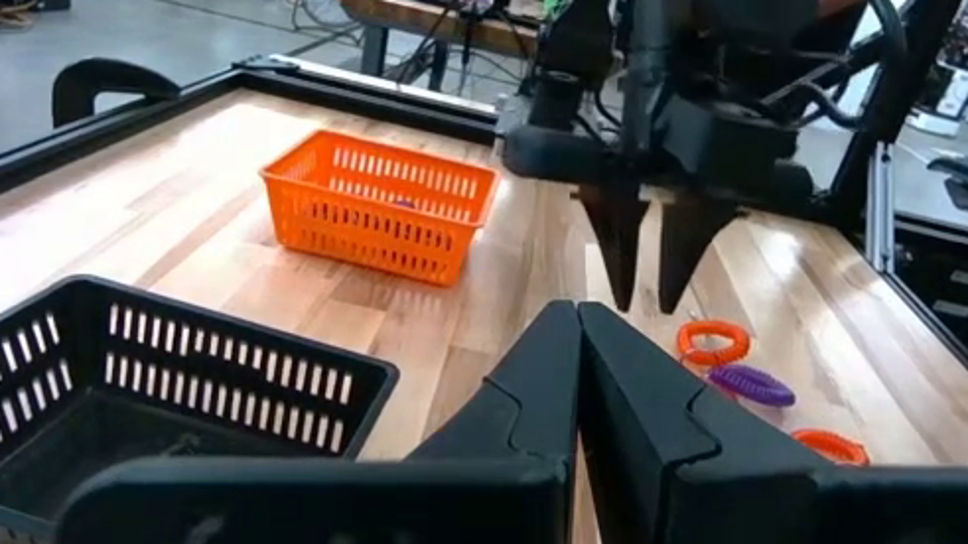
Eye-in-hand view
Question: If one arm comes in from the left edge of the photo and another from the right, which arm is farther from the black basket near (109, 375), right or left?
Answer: Right

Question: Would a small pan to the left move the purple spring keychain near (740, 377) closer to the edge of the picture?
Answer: Yes

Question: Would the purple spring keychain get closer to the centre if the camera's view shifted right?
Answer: Yes

